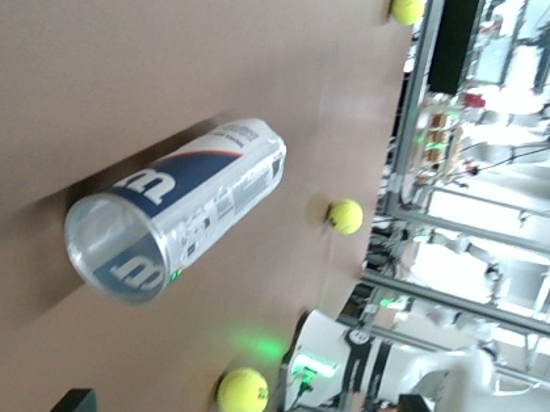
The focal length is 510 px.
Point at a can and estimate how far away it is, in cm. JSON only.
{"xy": [134, 234], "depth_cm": 31.3}
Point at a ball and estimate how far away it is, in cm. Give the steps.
Location: (242, 391)
Opposite edges: (217, 396), (268, 396)
Apparent size = 268 - 217 = 51 px
Real size ≈ 6.6 cm
Depth = focal length * real size / apparent size = 510 * 6.6 / 51 = 66.0 cm
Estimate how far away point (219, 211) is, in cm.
36.0
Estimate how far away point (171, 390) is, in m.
0.533
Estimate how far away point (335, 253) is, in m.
1.192
